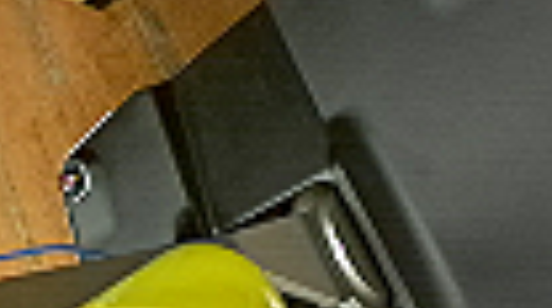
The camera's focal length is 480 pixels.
<question>Depth estimate for pixel [246, 183], please. In millimeters, please. Return JSON.</question>
<answer>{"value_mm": 553}</answer>
<question>How much distance separates the camera from pixel [299, 246]? In millimeters, please. Return JSON.</question>
<answer>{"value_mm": 357}</answer>
<question>Pixel [278, 305] is how far from the camera? In millimeters, please. Return JSON.</question>
<answer>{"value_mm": 143}</answer>
<question>Guess how far pixel [103, 50] is from the lens. In millimeters, please. Return JSON.</question>
<answer>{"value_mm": 1016}</answer>
<question>Camera-wise, pixel [29, 82] or pixel [167, 231], which is closer? Return JSON.</question>
<answer>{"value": "pixel [167, 231]"}</answer>
<question>distance from camera to pixel [108, 199]? In millimeters, please. Return JSON.</question>
<answer>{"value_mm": 637}</answer>
<question>Work out how far pixel [103, 50] is from pixel [246, 183]. In millimeters, please. Return JSON.</question>
<answer>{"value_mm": 629}</answer>
